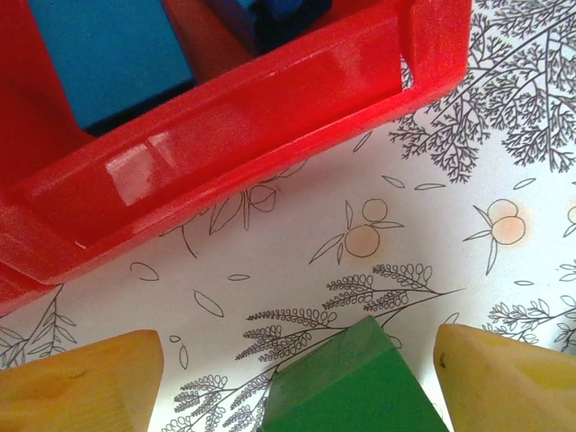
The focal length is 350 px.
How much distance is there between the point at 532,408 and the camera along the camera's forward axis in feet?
0.186

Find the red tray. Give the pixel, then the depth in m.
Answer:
[225,135], 0.080 m

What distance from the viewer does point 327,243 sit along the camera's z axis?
117 millimetres

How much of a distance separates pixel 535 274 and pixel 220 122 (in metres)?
0.109

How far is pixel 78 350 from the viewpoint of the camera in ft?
0.259

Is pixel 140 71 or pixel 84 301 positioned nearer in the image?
pixel 140 71

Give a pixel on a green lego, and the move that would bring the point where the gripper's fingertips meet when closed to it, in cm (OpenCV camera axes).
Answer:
(360, 389), offset (1.5, 0.7, -1.1)

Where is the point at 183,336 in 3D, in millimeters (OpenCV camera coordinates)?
(-37, 40, 118)

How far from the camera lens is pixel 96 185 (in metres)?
0.078

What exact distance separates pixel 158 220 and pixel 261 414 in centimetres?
7.4

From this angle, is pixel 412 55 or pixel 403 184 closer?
pixel 412 55

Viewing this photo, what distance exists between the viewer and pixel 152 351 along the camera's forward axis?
0.294ft

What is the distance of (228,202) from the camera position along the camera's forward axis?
0.392 feet

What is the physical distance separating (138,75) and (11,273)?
5.7cm

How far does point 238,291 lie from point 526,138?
0.358ft

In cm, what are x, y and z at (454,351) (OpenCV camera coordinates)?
(3.9, 3.2, 8.3)

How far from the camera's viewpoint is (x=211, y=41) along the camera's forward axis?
0.121 m

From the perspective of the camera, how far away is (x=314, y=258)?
11.7 centimetres
